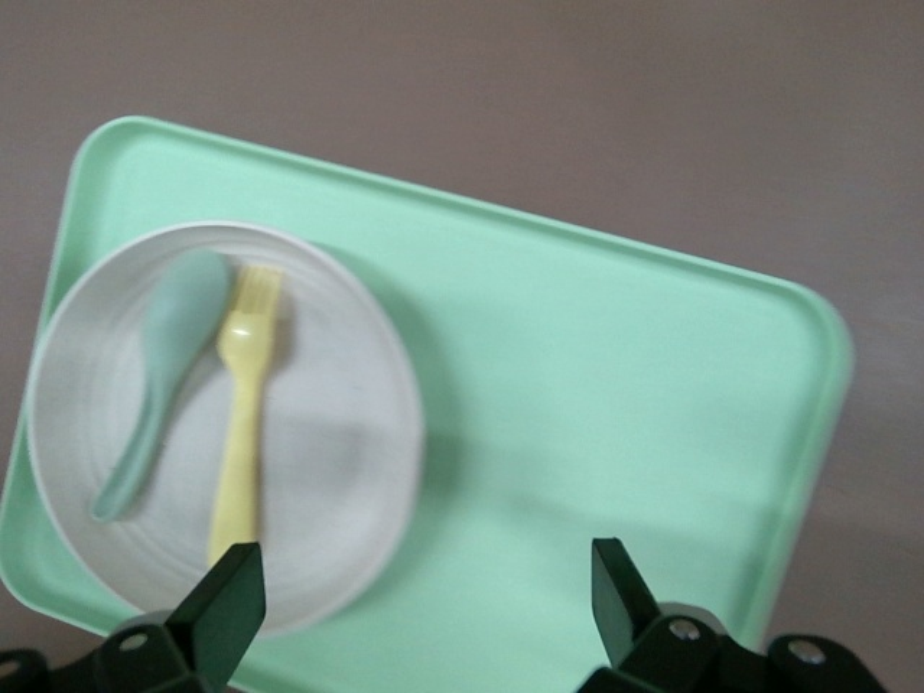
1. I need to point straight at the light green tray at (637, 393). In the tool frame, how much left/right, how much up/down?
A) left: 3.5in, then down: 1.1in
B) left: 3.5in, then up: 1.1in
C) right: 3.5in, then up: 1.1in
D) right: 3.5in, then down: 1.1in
C
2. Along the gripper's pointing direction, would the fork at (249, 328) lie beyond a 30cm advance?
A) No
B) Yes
A
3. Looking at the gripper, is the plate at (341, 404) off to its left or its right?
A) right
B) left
B
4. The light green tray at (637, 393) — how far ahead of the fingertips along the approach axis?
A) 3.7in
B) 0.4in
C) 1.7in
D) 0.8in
A
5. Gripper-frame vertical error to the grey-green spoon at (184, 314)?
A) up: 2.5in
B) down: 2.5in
A
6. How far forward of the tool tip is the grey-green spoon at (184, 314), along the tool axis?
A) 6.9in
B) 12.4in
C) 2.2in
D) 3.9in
D
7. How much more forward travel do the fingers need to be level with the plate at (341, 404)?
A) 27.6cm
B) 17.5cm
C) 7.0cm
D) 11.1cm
D
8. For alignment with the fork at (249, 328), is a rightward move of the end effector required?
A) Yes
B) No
B
